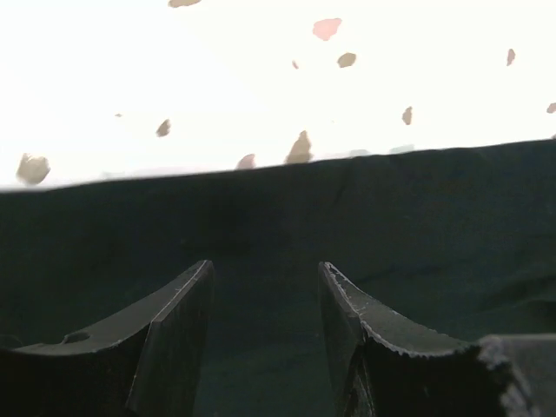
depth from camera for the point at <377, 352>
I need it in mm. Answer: 62
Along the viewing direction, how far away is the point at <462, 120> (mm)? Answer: 221
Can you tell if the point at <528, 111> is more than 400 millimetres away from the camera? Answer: no
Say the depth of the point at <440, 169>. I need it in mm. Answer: 221
